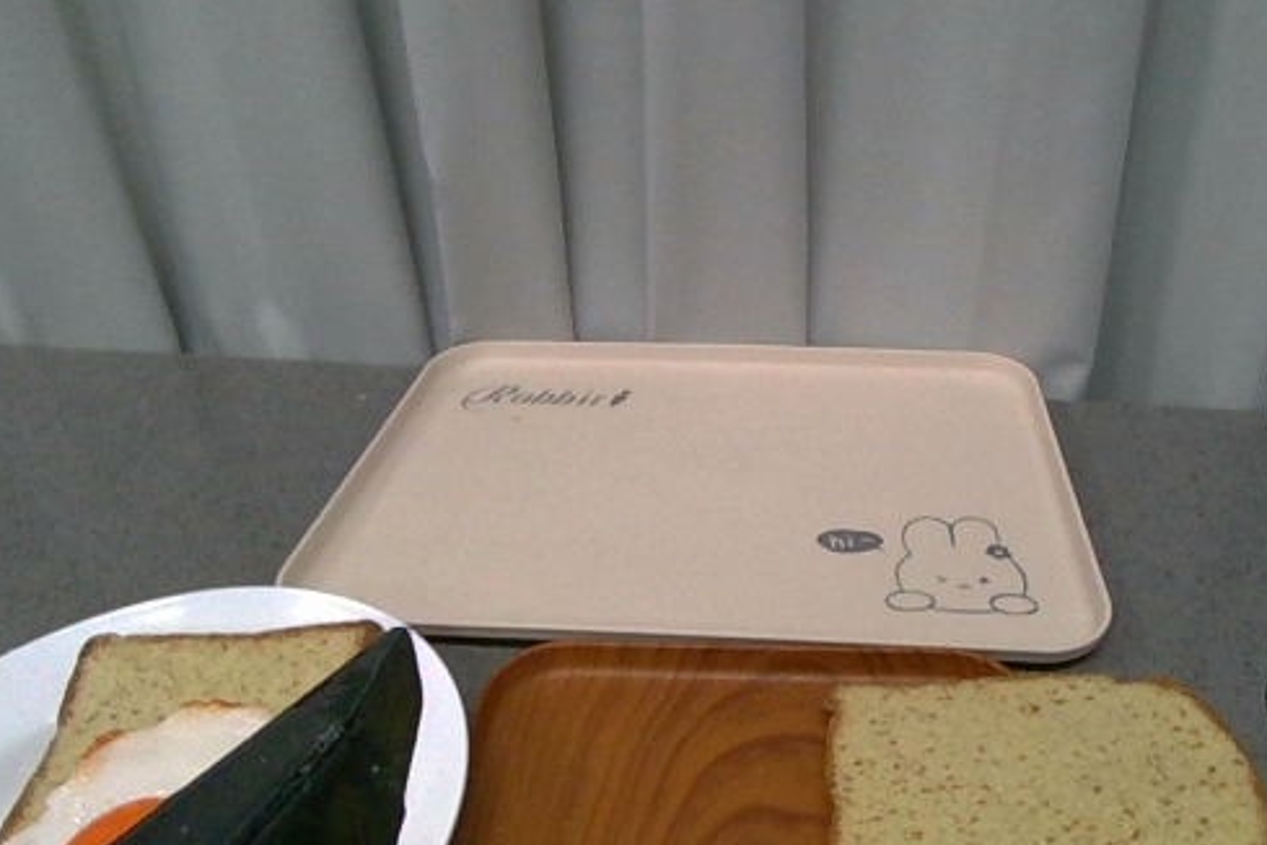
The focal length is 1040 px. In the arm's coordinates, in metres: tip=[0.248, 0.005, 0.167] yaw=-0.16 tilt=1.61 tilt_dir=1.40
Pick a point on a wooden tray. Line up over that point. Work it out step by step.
Wooden tray: at (633, 825)
Where the gripper would land: below the image
Error right in the image ≈ -0.052 m
Error up in the image ≈ 0.181 m
Image right, in the arm's axes = (cos(yaw), sin(yaw)) = (cos(-0.16), sin(-0.16)) = (0.987, -0.159)
Image up, in the arm's axes = (-sin(yaw), cos(yaw)) = (0.159, 0.987)
Move = error right * image right + error up * image up = -0.052 * (0.987, -0.159) + 0.181 * (0.159, 0.987) = (-0.023, 0.187) m
New position = tip + move = (0.248, 0.005) + (-0.023, 0.187) = (0.225, 0.192) m
Length of the move = sqrt((-0.023)^2 + 0.187^2) = 0.188 m
Lined up to begin with (within 0.02 m)? 0.188 >= 0.02, so no
